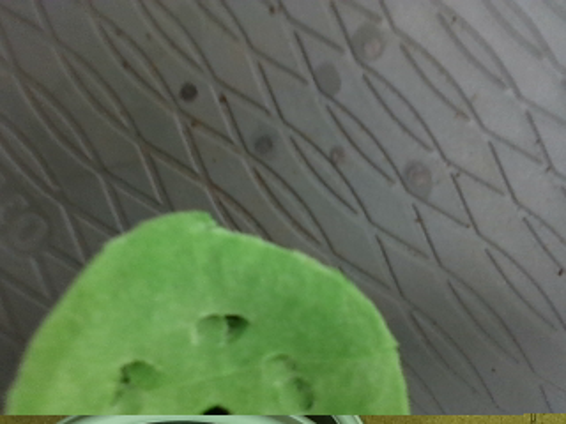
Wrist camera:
In terms of distance from the camera, does the surface at 147,39 exceed the surface at 140,375? (Y/N)
Y
At what distance from the camera does the surface at 388,45 appear (cm)?
11.2 cm
What's the distance from my viewpoint to the surface at 504,110 (cm)?
11.1 cm
For the surface at 379,207 and the surface at 71,408, whose distance to the camera is larger?
The surface at 379,207
